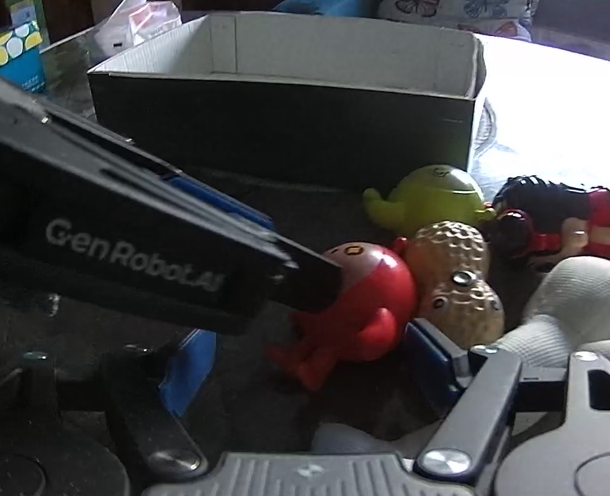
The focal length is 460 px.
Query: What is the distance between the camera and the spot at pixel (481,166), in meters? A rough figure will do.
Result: 0.32 meters.
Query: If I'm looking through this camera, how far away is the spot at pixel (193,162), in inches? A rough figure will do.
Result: 13 inches.
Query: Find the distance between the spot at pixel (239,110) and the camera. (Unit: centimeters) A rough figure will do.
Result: 29 centimeters.
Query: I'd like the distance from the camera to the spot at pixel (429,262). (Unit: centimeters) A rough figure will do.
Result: 19 centimeters.
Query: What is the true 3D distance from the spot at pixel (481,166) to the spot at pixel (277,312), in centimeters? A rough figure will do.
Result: 19 centimeters.
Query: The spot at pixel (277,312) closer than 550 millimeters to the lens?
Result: Yes.
